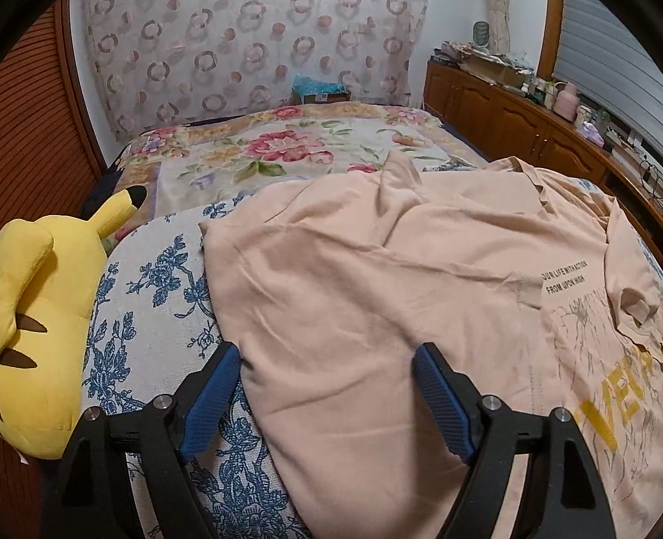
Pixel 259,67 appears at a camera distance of 135 centimetres.
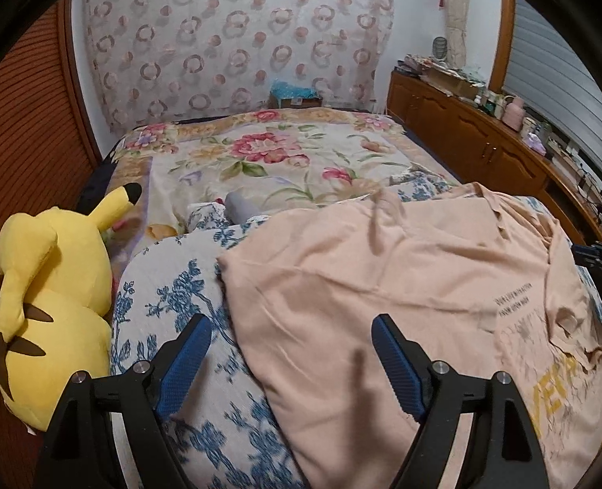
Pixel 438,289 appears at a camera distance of 17 centimetres.
